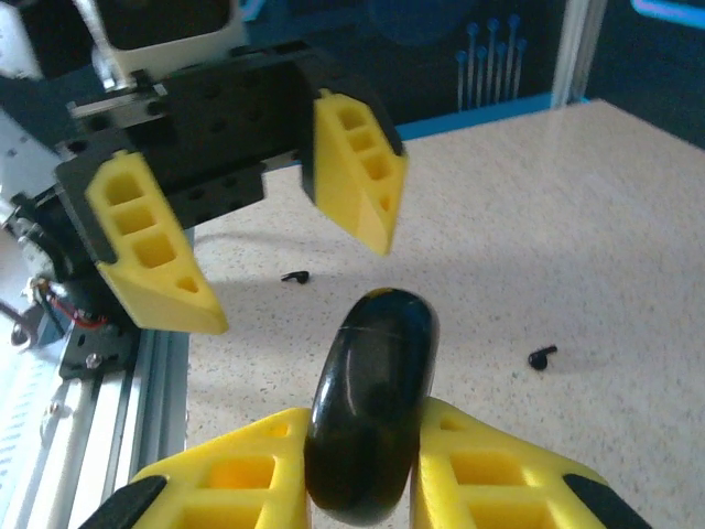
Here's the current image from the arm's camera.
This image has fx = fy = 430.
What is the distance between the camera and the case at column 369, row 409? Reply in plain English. The camera depth at the case at column 369, row 409 is 7.2 cm.
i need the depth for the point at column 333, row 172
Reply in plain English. The point at column 333, row 172 sits 17.0 cm from the camera.
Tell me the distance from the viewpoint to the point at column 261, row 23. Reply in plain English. The depth of the point at column 261, row 23 is 63.1 cm.
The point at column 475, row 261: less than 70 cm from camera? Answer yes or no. yes
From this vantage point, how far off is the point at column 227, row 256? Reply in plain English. The distance from the camera to the point at column 227, row 256 is 53.1 cm.
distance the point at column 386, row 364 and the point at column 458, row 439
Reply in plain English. Straight-line distance, the point at column 386, row 364 to the point at column 458, row 439: 1.8 cm.
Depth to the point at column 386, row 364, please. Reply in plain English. From where the picture was taken, the point at column 386, row 364 is about 7.5 cm away.
